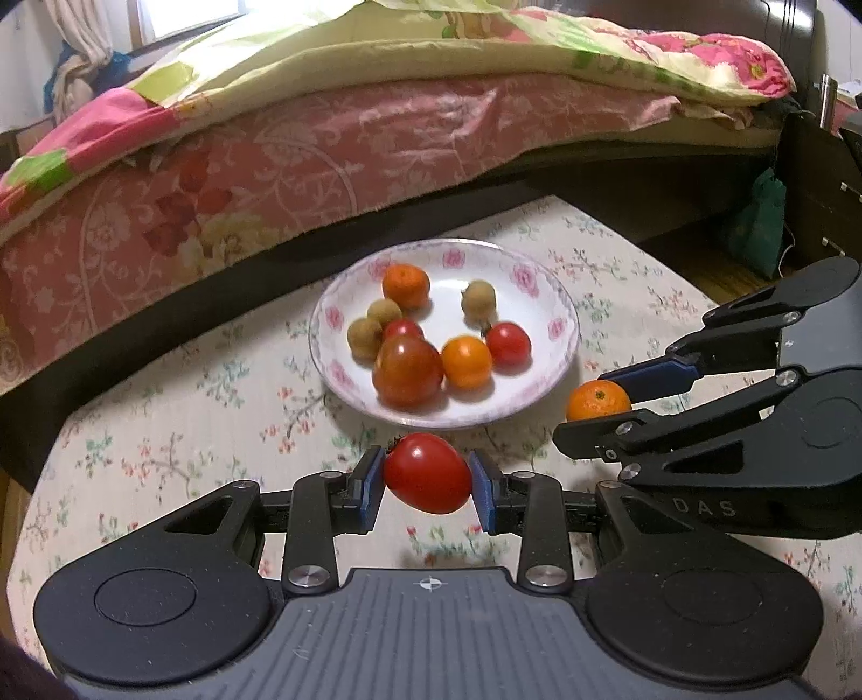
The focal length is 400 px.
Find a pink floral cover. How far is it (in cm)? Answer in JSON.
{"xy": [324, 150], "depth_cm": 29.3}
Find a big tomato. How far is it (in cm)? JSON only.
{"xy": [408, 369], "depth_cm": 22.7}
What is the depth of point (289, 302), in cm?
33.3
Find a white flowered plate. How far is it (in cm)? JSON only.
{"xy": [560, 329], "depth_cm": 26.5}
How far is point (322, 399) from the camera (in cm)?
26.8
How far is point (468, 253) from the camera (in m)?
0.33
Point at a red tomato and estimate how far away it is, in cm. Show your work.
Pixel: (426, 473)
Edge pixels: (395, 445), (463, 505)
Span in the image = √((463 − 395)² + (505 − 445)²) = 91 px
True span ≈ 3.3 cm
Depth = focal length × true span / span in the image = 400 × 3.3 / 91 = 14.5 cm
